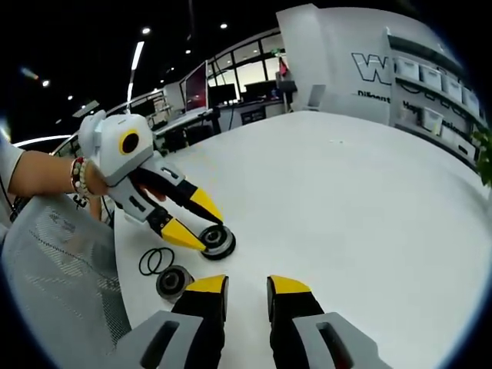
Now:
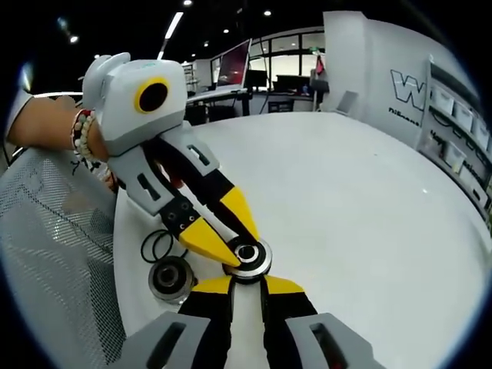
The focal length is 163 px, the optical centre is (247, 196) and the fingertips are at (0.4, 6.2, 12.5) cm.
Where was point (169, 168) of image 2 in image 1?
[151, 187]
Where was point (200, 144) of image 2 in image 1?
[169, 165]
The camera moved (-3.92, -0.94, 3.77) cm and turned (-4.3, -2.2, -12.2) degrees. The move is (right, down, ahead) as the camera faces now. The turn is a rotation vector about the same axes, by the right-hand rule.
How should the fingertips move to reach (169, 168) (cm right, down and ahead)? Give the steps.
In image 1: (151, 187)
Lens distortion: too large to triangulate
Depth by eye ~ 14.7 cm
Right of the camera ~ -7.8 cm
Down from the camera ~ -2.7 cm
From the fingertips = (right, down, depth) - fingertips = (-7.8, -2.7, 14.7) - (0.4, 6.2, 12.5) = (-8.2, -8.9, 2.2) cm
If I closed now, would that point be between the fingertips? no
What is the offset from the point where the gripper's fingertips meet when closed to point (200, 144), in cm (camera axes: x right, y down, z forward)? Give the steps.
In image 1: (169, 165)
Lens distortion: too large to triangulate
Depth by eye ~ 13.7 cm
Right of the camera ~ -4.3 cm
Down from the camera ~ -4.6 cm
From the fingertips = (right, down, depth) - fingertips = (-4.3, -4.6, 13.7) - (0.4, 6.2, 12.5) = (-4.7, -10.8, 1.2) cm
If I closed now, would that point be between the fingertips? no
